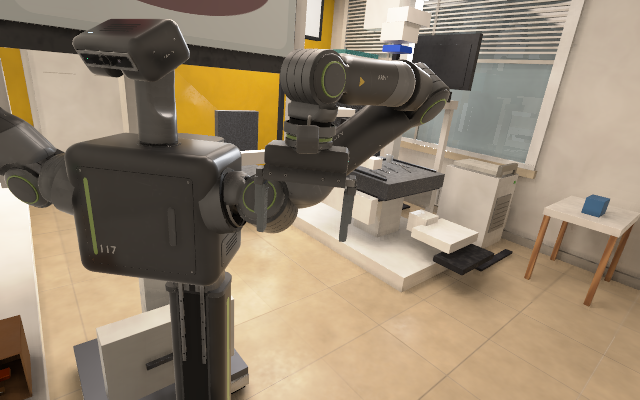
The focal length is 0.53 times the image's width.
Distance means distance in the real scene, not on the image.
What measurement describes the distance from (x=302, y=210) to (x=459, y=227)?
1.600 m

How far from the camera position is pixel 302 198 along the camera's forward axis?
62.3 cm

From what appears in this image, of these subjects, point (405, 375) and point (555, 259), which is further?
point (555, 259)

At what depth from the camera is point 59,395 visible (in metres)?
1.599

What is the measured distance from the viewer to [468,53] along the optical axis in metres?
2.844

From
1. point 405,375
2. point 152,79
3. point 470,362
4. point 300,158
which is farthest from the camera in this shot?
point 470,362

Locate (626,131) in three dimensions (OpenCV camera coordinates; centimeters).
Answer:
(260.1, -58.1, 292.4)

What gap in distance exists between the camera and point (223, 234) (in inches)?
27.31

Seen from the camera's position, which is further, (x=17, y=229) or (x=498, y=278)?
(x=498, y=278)

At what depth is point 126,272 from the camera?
68.7 centimetres

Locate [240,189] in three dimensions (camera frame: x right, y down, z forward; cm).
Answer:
(-14.4, -1.9, 62.6)

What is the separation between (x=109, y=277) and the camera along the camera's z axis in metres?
2.502

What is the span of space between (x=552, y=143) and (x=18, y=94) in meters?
5.201

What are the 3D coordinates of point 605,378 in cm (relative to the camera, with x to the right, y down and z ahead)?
(164.7, 103.0, 198.8)

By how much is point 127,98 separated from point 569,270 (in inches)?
148.13

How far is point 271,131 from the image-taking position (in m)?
5.268

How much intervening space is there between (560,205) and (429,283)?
1.296m

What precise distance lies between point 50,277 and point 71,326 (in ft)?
2.145

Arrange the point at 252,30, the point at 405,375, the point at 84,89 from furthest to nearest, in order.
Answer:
1. the point at 84,89
2. the point at 405,375
3. the point at 252,30

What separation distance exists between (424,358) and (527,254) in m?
2.116

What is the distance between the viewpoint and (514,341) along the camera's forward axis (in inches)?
87.47

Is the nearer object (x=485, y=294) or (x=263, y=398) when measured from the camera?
(x=263, y=398)

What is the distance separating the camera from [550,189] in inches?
134.74
